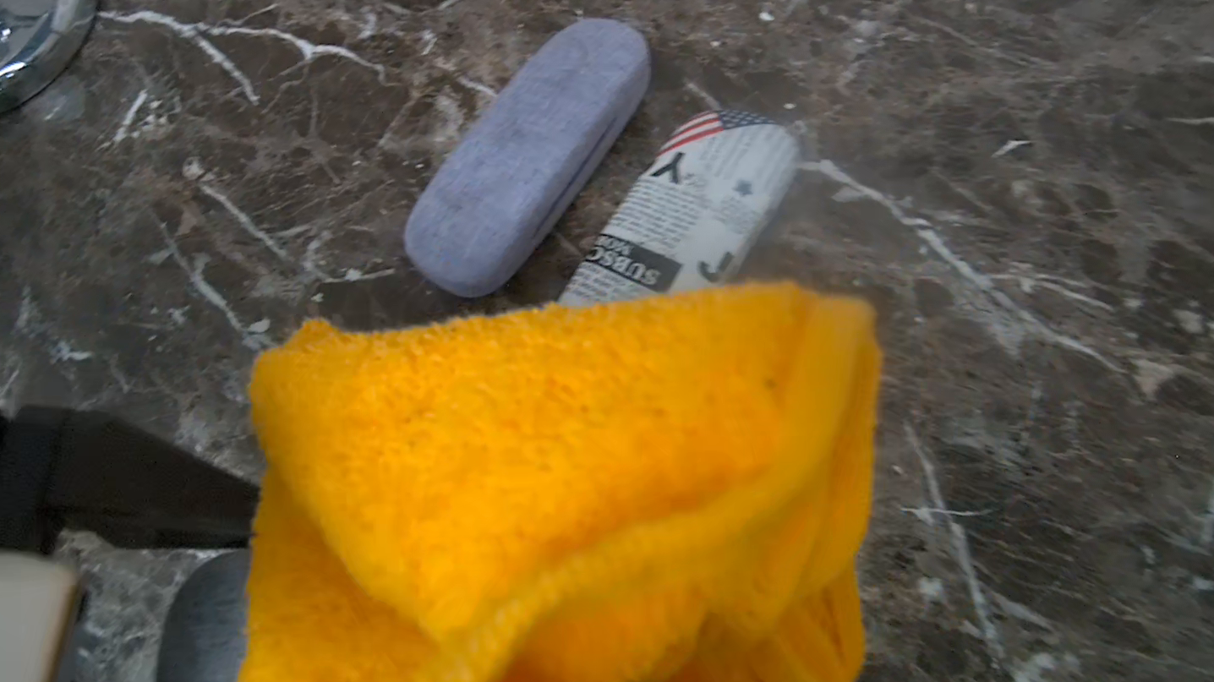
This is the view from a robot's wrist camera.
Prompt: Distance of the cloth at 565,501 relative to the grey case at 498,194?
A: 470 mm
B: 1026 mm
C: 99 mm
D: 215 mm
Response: D

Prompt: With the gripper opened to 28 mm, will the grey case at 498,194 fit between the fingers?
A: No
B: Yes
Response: A

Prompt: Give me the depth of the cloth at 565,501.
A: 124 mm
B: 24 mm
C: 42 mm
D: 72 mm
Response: D

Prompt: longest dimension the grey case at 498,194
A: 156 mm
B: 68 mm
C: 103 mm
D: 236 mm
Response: A

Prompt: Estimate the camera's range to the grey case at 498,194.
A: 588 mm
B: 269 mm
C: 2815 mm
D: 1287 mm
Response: B

